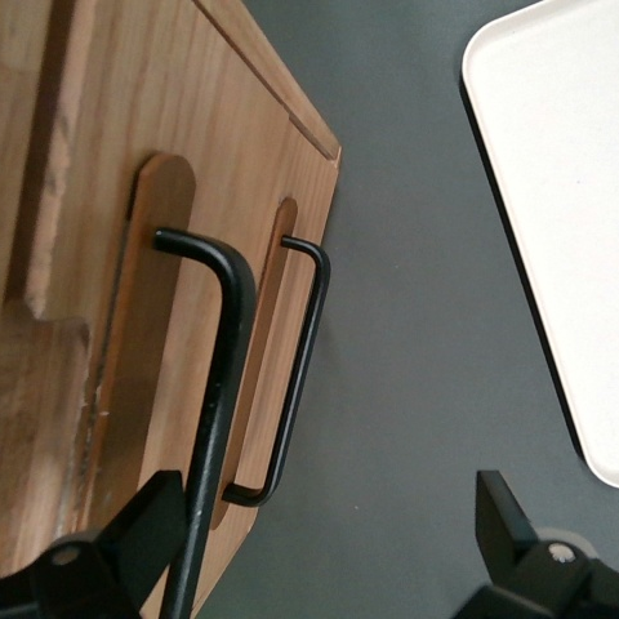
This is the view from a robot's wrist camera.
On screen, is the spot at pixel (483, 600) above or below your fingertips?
below
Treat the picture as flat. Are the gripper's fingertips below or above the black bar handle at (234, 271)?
below
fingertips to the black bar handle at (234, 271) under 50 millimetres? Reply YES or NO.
NO
